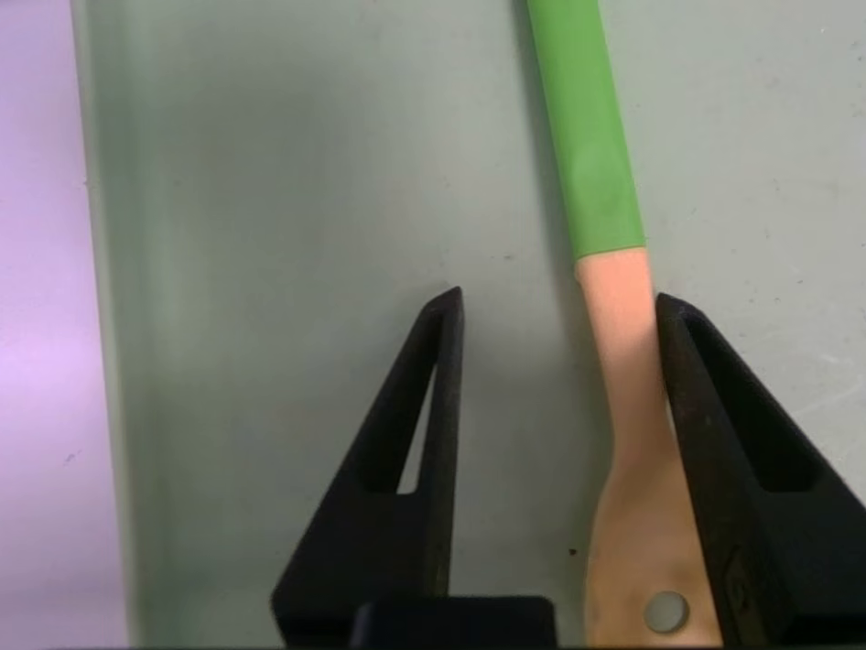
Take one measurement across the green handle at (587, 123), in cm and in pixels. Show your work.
Physical span ≈ 1.3 cm
Edge pixels: (550, 131), (621, 117)
Span in pixels = sqrt((621 - 550)^2 + (131 - 117)^2) = 72 px
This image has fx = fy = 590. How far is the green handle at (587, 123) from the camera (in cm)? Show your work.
Distance = focal length * physical span / span in pixels = 590 * 1.3 / 72 = 10.7 cm
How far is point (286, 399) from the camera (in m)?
0.12
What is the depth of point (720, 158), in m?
0.11
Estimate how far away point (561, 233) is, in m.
0.11
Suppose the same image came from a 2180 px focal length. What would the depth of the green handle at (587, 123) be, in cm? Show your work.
Distance = focal length * physical span / span in pixels = 2180 * 1.3 / 72 = 39.4 cm
